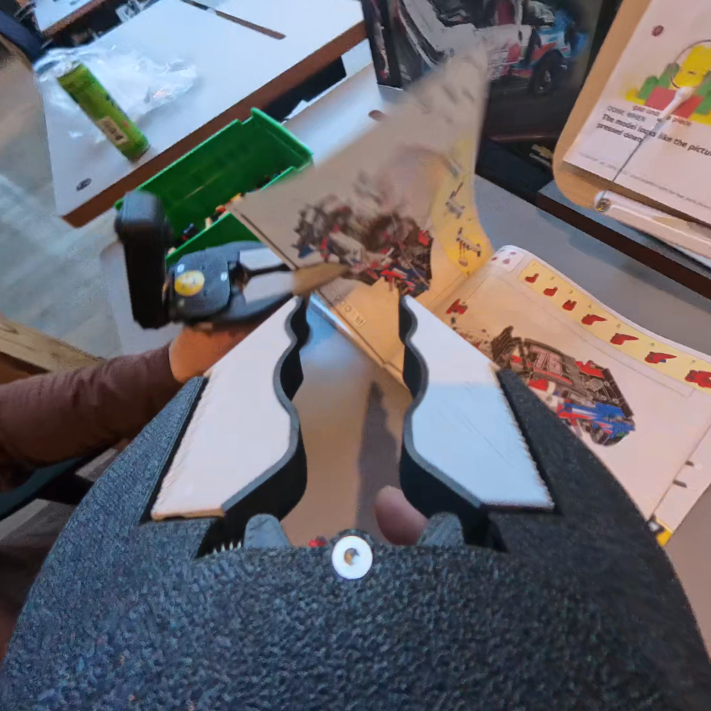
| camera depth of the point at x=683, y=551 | 266 millimeters. |
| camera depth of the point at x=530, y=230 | 419 millimeters. |
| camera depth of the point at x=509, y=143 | 478 millimeters. |
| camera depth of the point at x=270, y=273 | 316 millimeters. |
